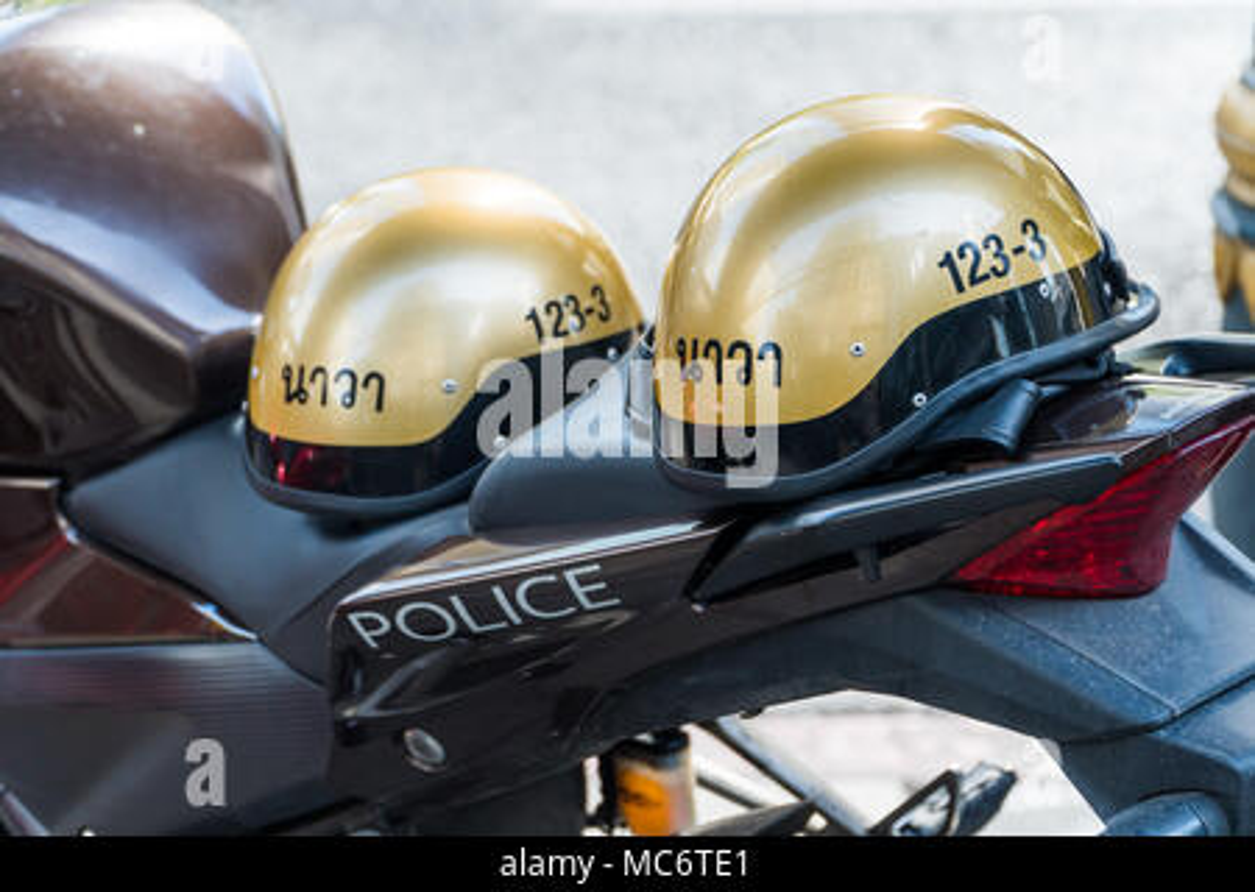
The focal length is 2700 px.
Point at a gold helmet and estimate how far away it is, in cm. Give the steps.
Pixel: (871, 291)
Opposite edges: (659, 397), (1077, 196)
Span in pixels = √((1077 − 659)² + (397 − 196)²) = 464 px
True span ≈ 24.6 cm
Depth = focal length × true span ÷ span in pixels = 2700 × 24.6 ÷ 464 = 143.1 cm
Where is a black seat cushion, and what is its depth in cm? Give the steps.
Pixel: (244, 539)
Opposite edges: (73, 489), (464, 533)
Span in pixels = √((464 − 73)² + (533 − 489)²) = 393 px
True span ≈ 25.7 cm
Depth = focal length × true span ÷ span in pixels = 2700 × 25.7 ÷ 393 = 176.6 cm
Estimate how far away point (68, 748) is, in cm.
185.8
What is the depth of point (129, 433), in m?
1.856
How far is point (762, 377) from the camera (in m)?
1.432
